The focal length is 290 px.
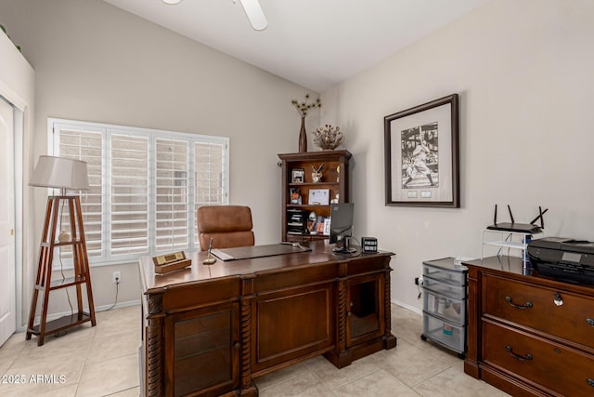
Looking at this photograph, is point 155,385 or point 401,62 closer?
point 155,385

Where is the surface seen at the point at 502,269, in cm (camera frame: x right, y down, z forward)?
(136, 47, 189)

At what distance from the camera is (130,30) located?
131 inches

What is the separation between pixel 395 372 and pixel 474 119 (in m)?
2.20

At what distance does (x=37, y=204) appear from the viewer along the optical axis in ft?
9.52

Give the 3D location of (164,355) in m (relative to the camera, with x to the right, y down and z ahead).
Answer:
(-0.69, 0.82, 1.50)

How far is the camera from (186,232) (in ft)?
12.0

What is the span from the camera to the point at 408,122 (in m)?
3.13

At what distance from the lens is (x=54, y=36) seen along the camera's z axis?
2.96m

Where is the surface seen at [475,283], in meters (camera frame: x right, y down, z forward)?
(1.26, 0.60, 2.02)

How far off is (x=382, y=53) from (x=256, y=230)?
2.79 meters

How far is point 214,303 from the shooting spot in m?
1.64

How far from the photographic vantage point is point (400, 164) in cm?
324

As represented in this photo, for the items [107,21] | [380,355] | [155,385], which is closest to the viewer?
[155,385]

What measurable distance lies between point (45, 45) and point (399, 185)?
4.00m

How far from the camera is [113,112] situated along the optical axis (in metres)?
3.24

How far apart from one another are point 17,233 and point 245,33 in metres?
3.09

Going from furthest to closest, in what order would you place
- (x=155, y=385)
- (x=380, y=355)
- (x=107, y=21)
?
(x=107, y=21)
(x=380, y=355)
(x=155, y=385)

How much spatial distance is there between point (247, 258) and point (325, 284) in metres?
0.60

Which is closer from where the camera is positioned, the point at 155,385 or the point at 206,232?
the point at 155,385

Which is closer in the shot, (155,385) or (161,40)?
(155,385)

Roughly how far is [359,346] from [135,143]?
318 centimetres

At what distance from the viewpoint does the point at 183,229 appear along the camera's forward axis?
362cm
